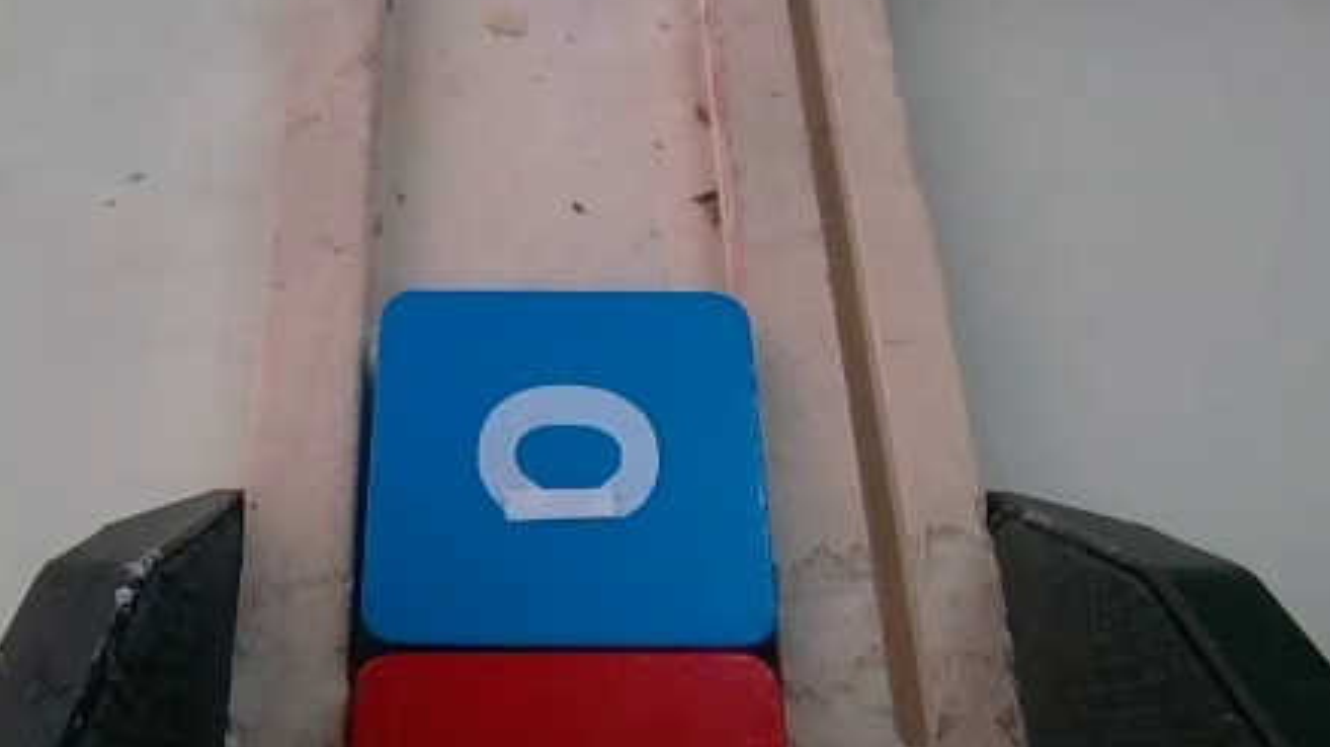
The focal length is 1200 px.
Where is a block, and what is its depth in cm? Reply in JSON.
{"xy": [569, 490], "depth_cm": 9.3}
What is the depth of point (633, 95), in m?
0.120
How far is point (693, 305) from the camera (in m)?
0.100
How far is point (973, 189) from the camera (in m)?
0.116
